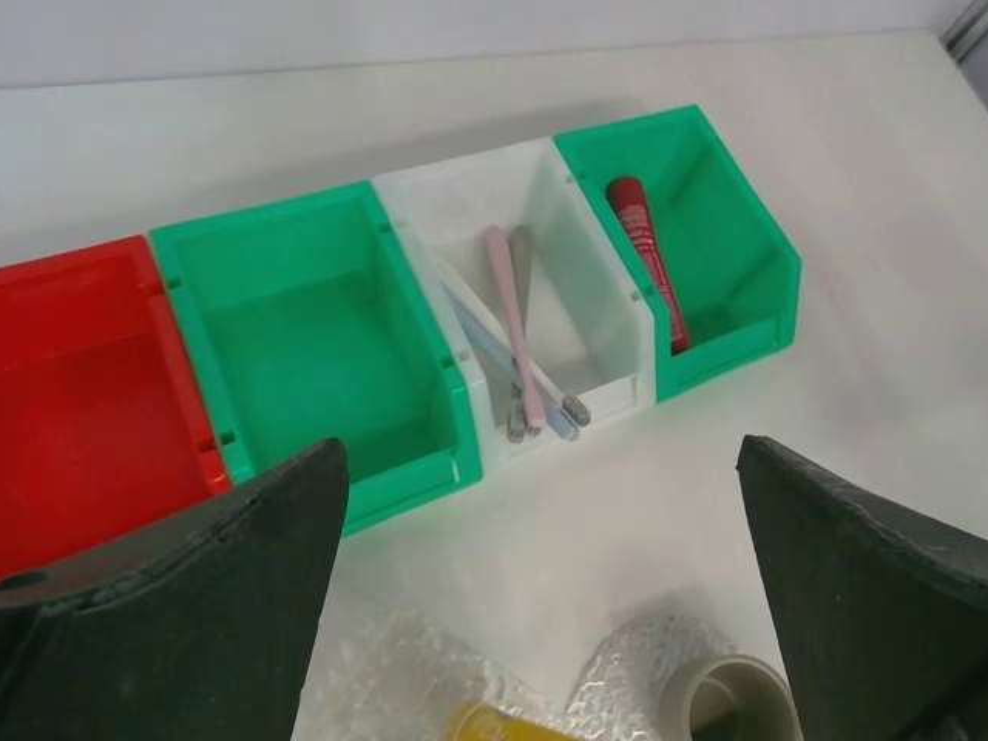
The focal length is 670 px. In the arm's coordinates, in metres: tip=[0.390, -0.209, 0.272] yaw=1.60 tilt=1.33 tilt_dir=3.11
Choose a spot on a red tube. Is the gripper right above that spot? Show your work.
Red tube: pixel (627, 199)
Going straight down, the gripper lands at: (446, 595)
Offset right in the picture ~ 0.111 m
Offset up in the picture ~ 0.275 m
Picture right, in the arm's axes = (cos(yaw), sin(yaw)) = (cos(1.60), sin(1.60)) = (-0.029, 1.000)
Picture up, in the arm's axes = (-sin(yaw), cos(yaw)) = (-1.000, -0.029)
Move = offset right * picture right + offset up * picture up = 0.111 * (-0.029, 1.000) + 0.275 * (-1.000, -0.029) = (-0.278, 0.103) m
Goal = tip + move = (0.390, -0.209) + (-0.278, 0.103) = (0.112, -0.106) m
Distance to move = sqrt((-0.278)**2 + 0.103**2) = 0.296 m
Lined up (within 0.02 m)? 0.296 >= 0.02, so no
